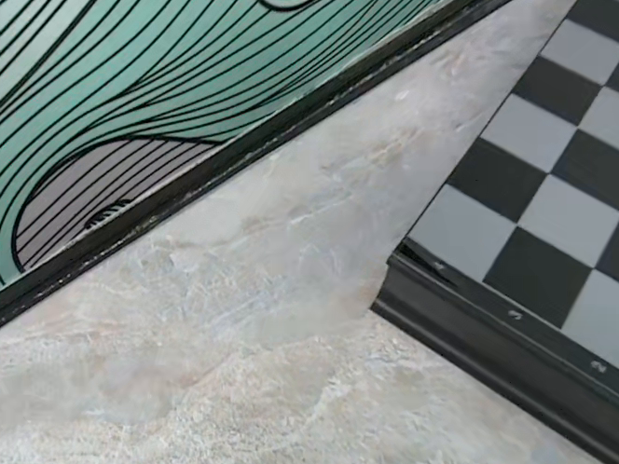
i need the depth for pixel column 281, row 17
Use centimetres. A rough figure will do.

41

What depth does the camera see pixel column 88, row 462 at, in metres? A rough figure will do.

0.27

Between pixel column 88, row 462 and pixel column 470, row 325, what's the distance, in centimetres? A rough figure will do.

19

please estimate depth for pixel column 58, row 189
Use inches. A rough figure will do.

14

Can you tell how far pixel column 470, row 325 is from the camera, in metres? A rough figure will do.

0.30

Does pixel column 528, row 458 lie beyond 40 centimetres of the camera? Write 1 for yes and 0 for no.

0

